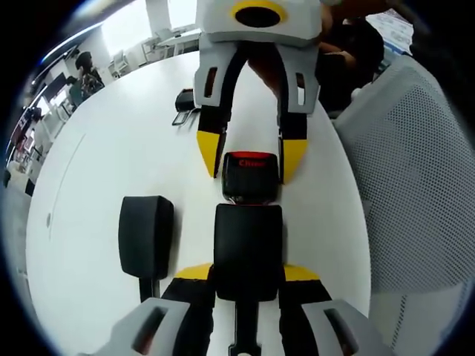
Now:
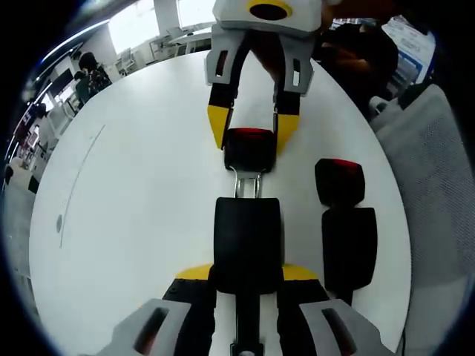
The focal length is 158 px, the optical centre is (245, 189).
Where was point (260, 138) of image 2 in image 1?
moved
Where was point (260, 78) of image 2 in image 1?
hidden
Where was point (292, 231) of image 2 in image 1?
[193, 225]
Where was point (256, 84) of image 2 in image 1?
hidden
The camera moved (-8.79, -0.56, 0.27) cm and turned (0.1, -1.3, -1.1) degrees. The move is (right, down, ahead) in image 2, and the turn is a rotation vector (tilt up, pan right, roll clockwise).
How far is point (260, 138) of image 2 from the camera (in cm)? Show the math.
Same point in image 1: it moved, so can't triangulate
Depth ~ 14.8 cm
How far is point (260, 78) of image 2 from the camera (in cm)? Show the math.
Same point in image 1: hidden, so can't triangulate
Depth ~ 26.0 cm
